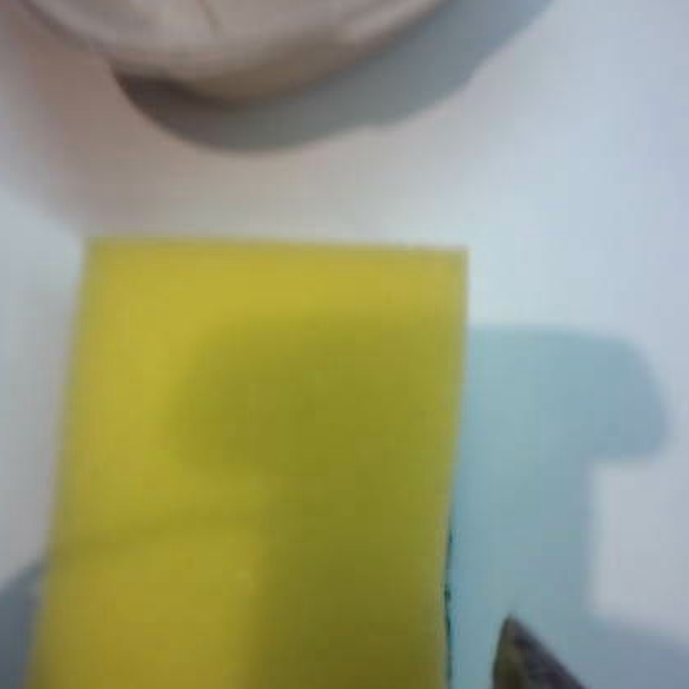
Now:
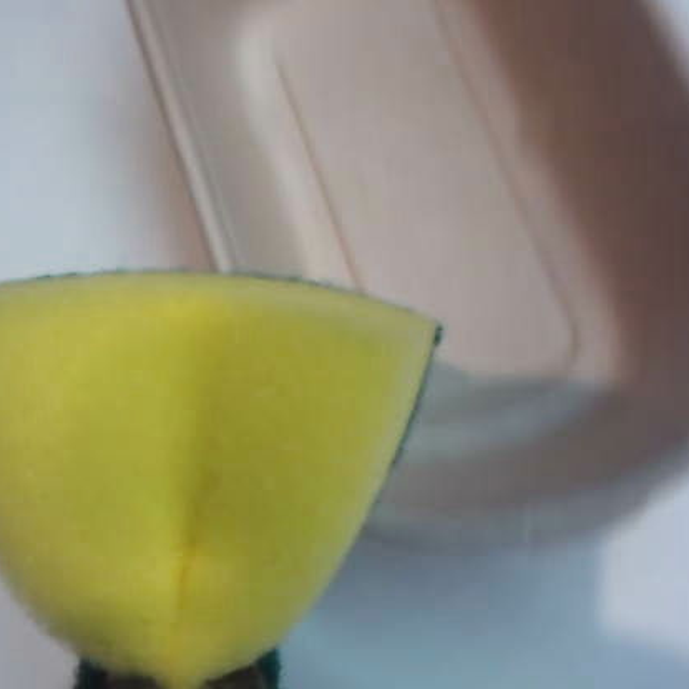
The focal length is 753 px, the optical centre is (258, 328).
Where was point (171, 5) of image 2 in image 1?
out of view
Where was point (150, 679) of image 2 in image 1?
on the gripper
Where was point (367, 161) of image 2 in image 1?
out of view
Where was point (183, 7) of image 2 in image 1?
out of view
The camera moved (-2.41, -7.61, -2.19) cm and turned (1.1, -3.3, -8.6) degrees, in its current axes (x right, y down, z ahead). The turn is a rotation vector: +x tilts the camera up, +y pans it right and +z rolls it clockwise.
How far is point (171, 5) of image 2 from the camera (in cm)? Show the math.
In image 1: out of view, so can't triangulate
Depth ~ 23.9 cm
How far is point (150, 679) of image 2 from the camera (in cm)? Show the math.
In image 1: it moves with the camera, so can't triangulate
Depth ~ 7.9 cm
